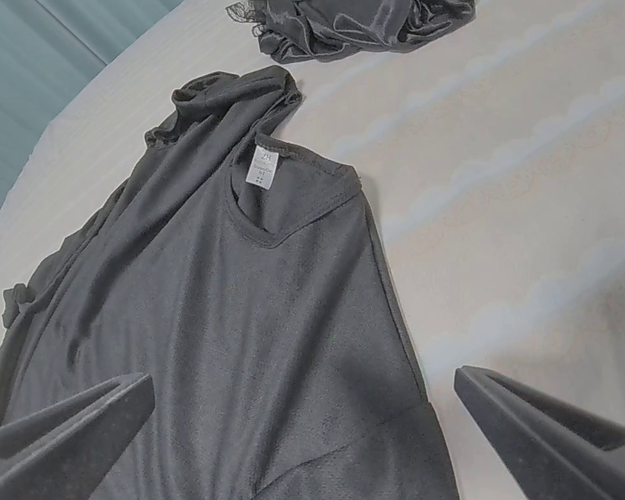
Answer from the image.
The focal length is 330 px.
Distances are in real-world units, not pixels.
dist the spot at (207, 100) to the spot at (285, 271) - 19 centimeters.
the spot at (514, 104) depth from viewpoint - 18 centimeters.
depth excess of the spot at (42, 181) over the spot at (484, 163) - 52 centimeters.
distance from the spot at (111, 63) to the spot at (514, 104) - 140 centimeters.
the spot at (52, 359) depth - 29 centimeters.
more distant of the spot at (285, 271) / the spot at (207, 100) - The spot at (207, 100).
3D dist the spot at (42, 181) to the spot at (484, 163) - 95 centimeters.
